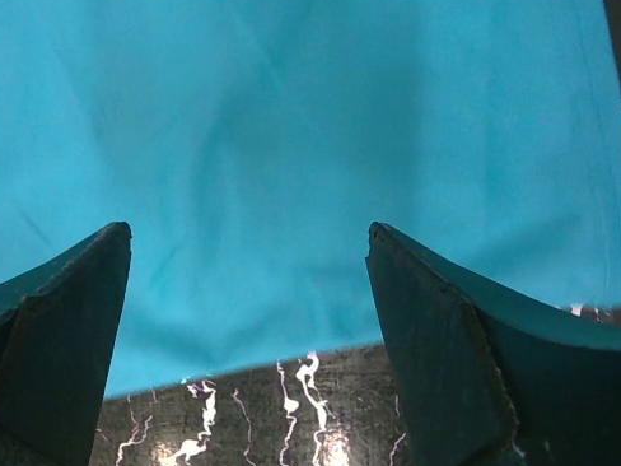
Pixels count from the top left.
<question>What is the separation between the fingertips and the cloth at pixel [248, 60]? Tell me briefly.</question>
<answer>Right now, the cloth at pixel [248, 60] is 85 mm from the gripper tips.</answer>
